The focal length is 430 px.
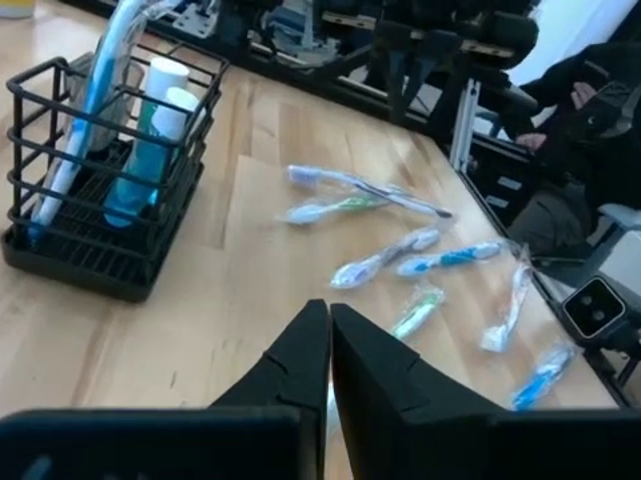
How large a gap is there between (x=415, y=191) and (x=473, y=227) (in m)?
0.07

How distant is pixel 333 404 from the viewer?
8.49 inches

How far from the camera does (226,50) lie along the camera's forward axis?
2.069ft

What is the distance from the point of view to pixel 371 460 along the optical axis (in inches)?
2.84

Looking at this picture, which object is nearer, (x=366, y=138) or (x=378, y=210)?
(x=378, y=210)

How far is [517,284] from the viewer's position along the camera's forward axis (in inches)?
15.97

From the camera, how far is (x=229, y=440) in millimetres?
35

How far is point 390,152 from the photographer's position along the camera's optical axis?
1.910ft

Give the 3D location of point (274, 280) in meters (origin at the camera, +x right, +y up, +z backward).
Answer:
(-0.030, -0.026, -0.280)

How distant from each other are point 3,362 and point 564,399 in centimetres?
32.4

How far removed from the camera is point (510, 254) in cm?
45.9

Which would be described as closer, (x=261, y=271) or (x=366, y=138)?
(x=261, y=271)

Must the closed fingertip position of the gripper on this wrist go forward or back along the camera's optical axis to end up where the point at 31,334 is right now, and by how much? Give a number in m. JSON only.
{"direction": "forward", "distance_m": 0.073}

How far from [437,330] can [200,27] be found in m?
0.56

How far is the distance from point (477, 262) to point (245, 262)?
237 mm

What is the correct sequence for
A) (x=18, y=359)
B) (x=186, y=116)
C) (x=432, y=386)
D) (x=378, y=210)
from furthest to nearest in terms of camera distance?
(x=378, y=210)
(x=186, y=116)
(x=18, y=359)
(x=432, y=386)

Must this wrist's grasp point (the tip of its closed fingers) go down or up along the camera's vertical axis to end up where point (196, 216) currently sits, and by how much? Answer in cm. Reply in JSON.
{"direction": "up", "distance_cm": 3.7}

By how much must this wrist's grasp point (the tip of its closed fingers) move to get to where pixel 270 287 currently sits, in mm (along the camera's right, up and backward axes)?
(-34, -10, -164)

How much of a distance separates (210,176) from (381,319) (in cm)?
18.2

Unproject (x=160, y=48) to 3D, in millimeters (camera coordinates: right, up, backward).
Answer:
(-219, 263, -578)

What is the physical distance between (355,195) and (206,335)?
247 mm

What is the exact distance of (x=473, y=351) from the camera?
301mm

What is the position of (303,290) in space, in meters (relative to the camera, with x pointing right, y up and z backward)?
(-0.011, -0.033, -0.284)

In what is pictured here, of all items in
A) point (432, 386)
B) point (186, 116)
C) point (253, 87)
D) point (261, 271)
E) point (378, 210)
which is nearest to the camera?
point (432, 386)

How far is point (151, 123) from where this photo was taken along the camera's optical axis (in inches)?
8.61

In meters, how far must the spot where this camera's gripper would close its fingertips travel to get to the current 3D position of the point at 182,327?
0.14

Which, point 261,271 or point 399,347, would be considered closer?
point 399,347
